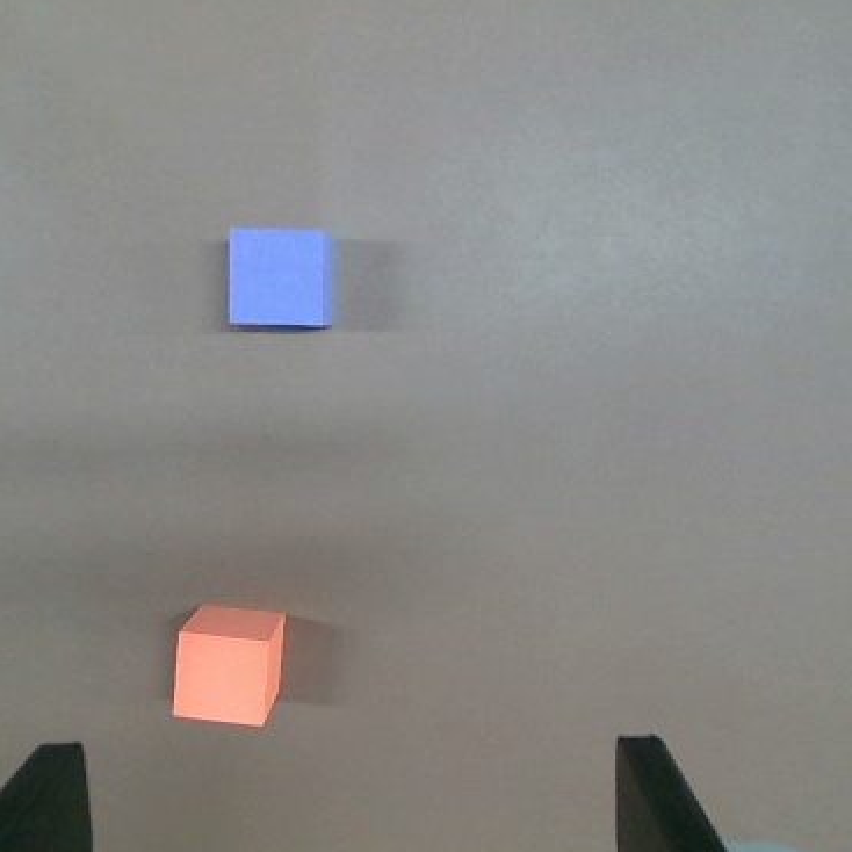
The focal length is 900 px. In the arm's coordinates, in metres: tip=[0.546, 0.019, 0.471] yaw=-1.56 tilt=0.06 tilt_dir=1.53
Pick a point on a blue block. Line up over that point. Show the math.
Blue block: at (279, 263)
Going straight down, the gripper lands at: (428, 436)
Error right in the picture ≈ -0.091 m
Error up in the picture ≈ 0.117 m
Picture right, in the arm's axes = (cos(yaw), sin(yaw)) = (cos(-1.56), sin(-1.56)) = (0.011, -1.000)
Picture up, in the arm's axes = (-sin(yaw), cos(yaw)) = (1.000, 0.011)
Move = error right × picture right + error up × picture up = -0.091 × (0.011, -1.000) + 0.117 × (1.000, 0.011) = (0.116, 0.092) m
Goal = tip + move = (0.546, 0.019) + (0.116, 0.092) = (0.662, 0.111) m
Distance to move = √(0.116² + 0.092²) = 0.148 m
Lined up before moving (within 0.02 m)? 0.148 ≥ 0.02, so no
